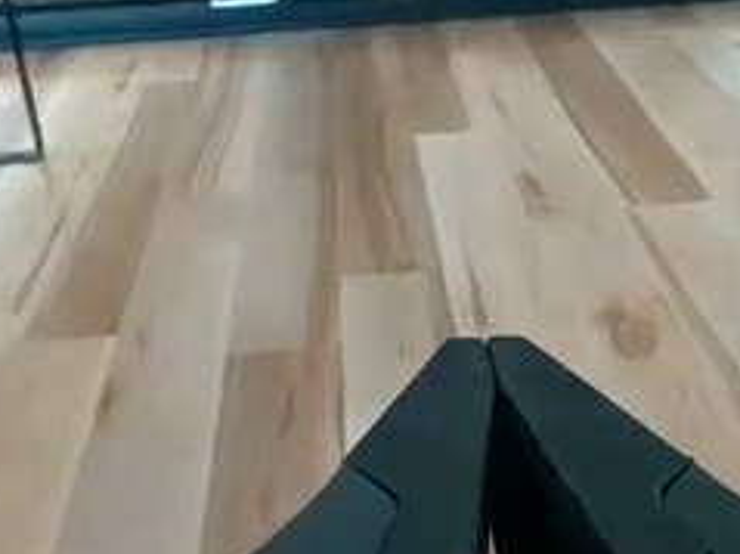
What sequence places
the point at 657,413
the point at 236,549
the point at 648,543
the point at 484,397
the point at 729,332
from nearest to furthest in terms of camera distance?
1. the point at 648,543
2. the point at 484,397
3. the point at 236,549
4. the point at 657,413
5. the point at 729,332

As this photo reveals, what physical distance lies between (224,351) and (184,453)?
0.186 feet

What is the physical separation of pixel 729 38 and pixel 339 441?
0.461 m

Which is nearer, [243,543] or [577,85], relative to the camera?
[243,543]

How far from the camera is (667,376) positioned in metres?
0.355

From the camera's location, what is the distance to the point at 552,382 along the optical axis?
0.093 m

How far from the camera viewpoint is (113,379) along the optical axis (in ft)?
1.237

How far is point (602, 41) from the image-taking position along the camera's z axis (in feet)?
2.192

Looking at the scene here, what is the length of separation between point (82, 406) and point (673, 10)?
1.771 ft

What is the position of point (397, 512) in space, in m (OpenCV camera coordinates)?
(0.002, 0.015, 0.068)

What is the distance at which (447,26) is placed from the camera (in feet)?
2.343

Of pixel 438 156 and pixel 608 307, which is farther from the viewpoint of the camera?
pixel 438 156

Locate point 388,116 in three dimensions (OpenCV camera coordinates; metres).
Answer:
(0.011, -0.093, 0.575)

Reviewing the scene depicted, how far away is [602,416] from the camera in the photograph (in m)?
0.084

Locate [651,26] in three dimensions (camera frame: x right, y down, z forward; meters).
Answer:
(0.198, -0.176, 0.689)

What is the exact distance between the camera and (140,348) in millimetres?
394

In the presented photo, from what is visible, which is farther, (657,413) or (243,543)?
(657,413)

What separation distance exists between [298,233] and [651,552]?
1.334ft

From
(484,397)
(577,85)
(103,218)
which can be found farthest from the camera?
(577,85)

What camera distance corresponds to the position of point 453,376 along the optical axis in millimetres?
94

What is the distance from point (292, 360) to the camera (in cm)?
38.1

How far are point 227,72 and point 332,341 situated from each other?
0.320 meters

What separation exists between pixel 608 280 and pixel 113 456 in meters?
0.205
